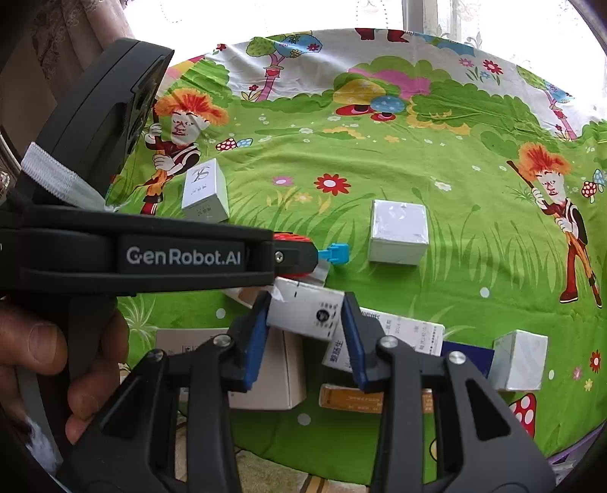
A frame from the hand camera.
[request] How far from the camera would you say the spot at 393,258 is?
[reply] About 18.0 centimeters.
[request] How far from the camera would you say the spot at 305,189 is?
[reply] About 25.4 centimeters.
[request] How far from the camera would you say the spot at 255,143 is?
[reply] About 33.0 centimeters.
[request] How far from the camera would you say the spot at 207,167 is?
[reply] About 25.2 centimeters.
